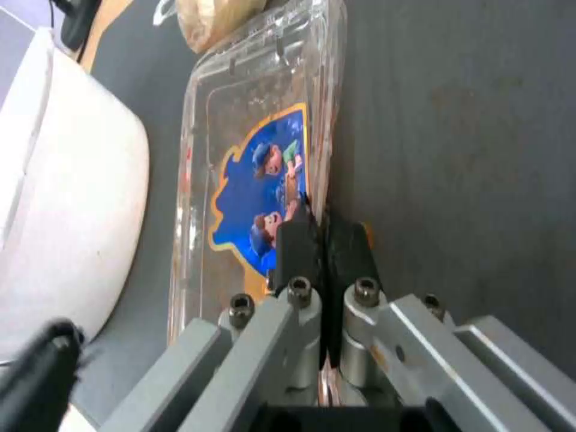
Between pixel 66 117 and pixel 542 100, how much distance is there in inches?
10.56

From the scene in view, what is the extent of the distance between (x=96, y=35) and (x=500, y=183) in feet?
1.996

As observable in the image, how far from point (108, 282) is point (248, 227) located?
5.79 inches

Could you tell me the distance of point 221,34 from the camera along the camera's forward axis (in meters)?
0.207

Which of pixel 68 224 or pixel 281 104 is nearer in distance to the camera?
pixel 281 104

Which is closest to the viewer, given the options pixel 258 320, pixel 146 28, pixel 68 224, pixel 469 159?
pixel 258 320

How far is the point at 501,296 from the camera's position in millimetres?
99

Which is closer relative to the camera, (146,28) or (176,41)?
(176,41)

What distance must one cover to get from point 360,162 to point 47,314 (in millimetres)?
228

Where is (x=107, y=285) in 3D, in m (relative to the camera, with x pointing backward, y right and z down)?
(-0.235, -0.147, 0.041)

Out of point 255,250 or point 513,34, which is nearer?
point 513,34

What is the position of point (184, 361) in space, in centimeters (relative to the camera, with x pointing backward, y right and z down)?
(-7.0, -2.5, 2.6)

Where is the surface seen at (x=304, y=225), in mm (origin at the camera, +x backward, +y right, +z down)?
(-119, 6, 2)

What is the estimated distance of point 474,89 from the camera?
11.8 centimetres

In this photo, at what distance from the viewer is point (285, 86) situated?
0.536 feet

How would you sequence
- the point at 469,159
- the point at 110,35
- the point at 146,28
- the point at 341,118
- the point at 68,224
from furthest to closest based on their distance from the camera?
the point at 110,35 > the point at 146,28 > the point at 68,224 > the point at 341,118 > the point at 469,159

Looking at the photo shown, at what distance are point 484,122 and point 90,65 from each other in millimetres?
572

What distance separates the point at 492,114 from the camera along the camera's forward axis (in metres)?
0.112

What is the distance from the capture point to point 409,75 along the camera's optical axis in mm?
135

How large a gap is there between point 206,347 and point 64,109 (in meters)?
0.207

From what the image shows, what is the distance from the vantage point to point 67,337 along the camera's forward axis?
0.254ft

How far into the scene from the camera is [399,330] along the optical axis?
78mm

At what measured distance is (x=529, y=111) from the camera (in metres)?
0.105
